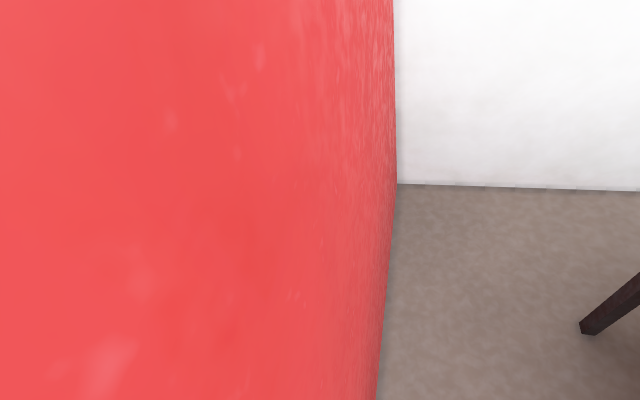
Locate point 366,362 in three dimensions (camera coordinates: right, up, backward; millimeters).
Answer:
(142, -495, -999)

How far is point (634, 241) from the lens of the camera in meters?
1.556

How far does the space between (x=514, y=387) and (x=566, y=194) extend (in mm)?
1076

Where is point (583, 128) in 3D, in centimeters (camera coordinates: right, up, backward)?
(120.4, 32.7, -149.7)

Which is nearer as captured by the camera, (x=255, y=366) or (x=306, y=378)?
(x=255, y=366)

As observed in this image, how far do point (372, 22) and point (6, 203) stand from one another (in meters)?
0.841

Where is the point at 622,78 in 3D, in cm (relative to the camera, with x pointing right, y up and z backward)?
(119.6, 48.0, -129.5)

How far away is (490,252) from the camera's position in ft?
5.445

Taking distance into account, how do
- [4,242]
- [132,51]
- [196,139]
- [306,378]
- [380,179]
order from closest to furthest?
[4,242], [132,51], [196,139], [306,378], [380,179]

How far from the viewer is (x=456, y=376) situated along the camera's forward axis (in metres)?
1.355

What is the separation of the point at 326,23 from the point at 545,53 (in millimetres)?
1275

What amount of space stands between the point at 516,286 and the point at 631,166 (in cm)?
83.0

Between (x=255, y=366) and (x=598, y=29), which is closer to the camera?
(x=255, y=366)

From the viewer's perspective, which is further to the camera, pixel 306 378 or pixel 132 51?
pixel 306 378

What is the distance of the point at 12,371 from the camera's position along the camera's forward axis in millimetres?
106

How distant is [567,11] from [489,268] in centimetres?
110.1

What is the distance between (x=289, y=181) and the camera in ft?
1.075

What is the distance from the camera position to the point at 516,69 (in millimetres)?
1355

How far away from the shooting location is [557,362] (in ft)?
4.324

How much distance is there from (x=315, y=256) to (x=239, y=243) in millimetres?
199

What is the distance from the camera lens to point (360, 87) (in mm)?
678

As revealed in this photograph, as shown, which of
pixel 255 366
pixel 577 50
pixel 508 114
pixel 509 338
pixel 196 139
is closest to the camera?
pixel 196 139

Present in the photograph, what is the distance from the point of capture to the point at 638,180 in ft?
5.426
